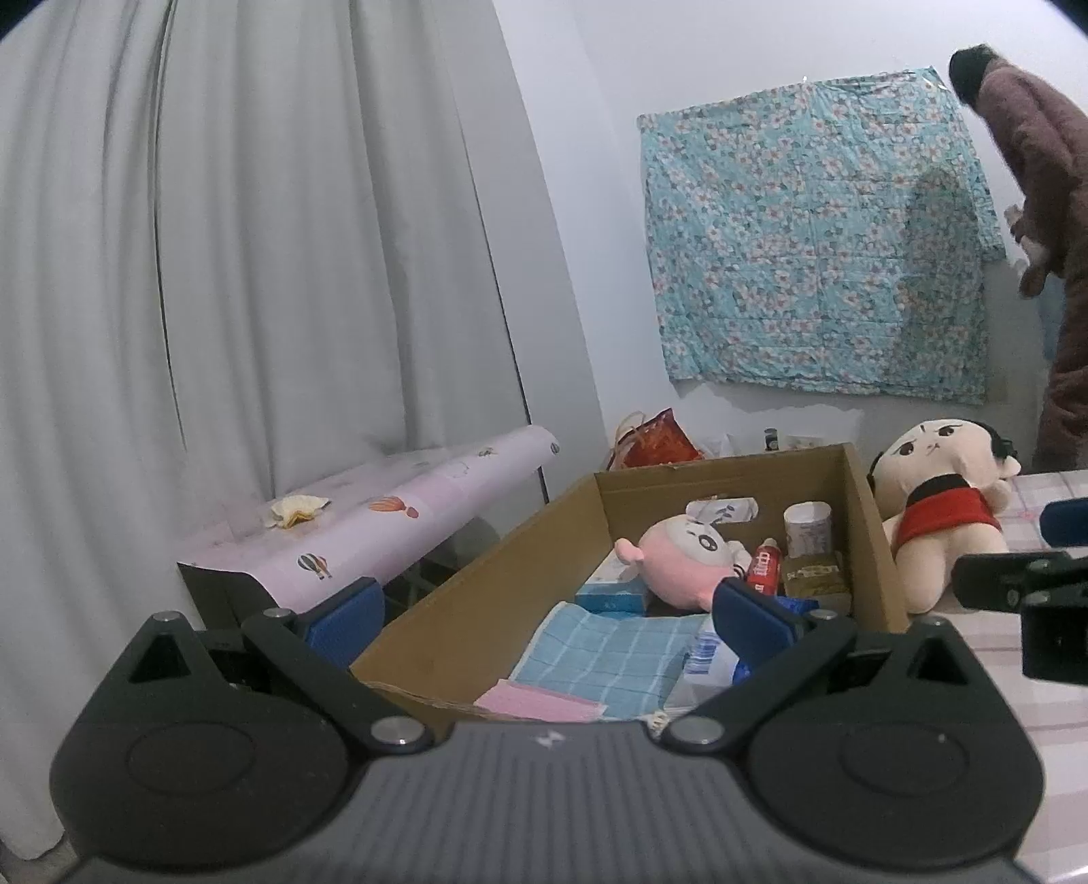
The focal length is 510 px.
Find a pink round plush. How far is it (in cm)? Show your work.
Location: (681, 561)
Endpoints: (649, 589), (712, 526)
Span in the image = sqrt((712 - 649)**2 + (589 - 526)**2) = 89 px
Actual span ~ 7.7 cm
Depth = focal length * actual span / span in the image = 510 * 7.7 / 89 = 44.1 cm
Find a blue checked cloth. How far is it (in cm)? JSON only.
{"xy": [612, 655], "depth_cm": 37.4}
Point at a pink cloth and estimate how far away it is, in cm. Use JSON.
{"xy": [538, 704], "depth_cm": 31.3}
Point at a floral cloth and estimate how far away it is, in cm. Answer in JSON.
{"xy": [815, 251], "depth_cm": 136.4}
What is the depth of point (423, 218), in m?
1.339
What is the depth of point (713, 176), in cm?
148.0
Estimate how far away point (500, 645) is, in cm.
36.3
